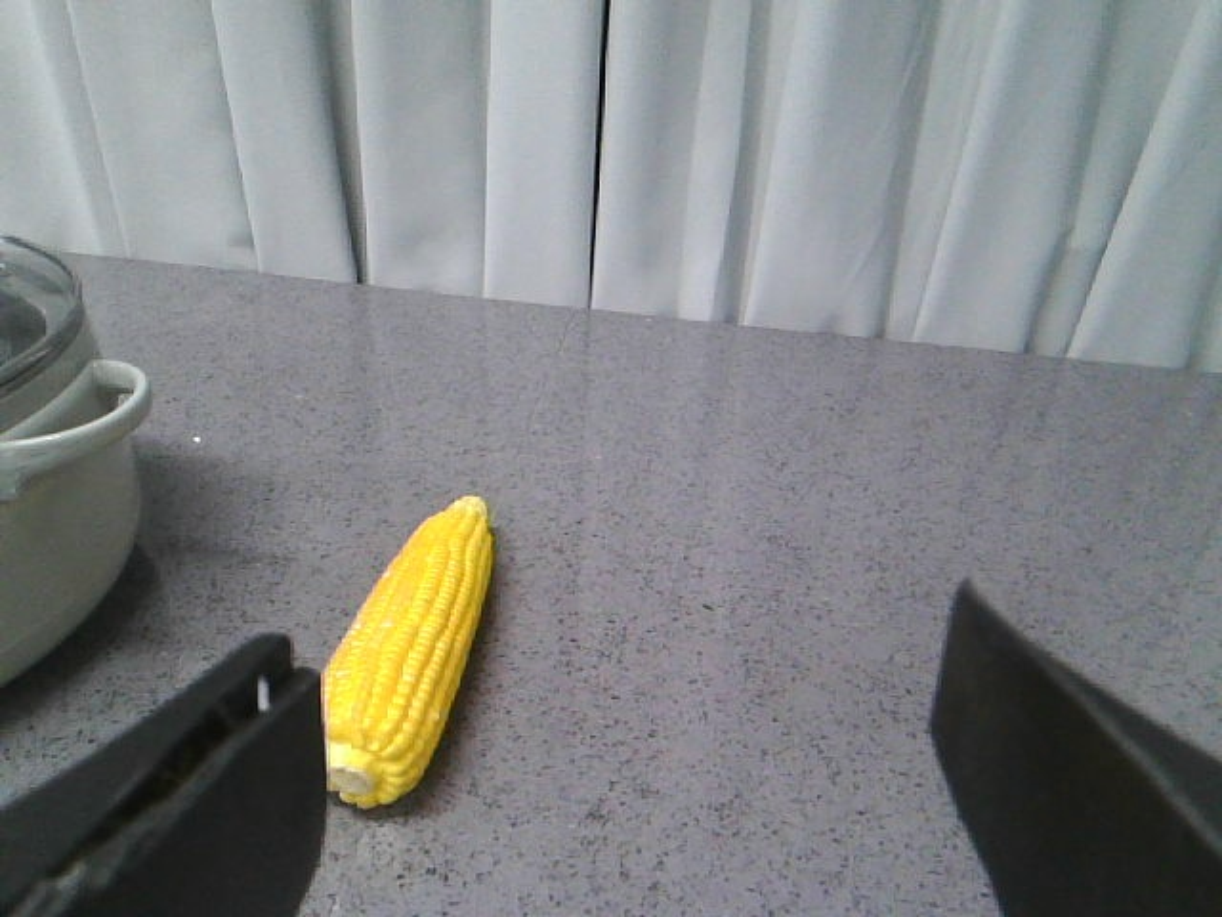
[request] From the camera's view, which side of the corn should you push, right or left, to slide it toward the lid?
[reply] right
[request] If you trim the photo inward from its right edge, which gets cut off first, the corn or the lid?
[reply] the corn
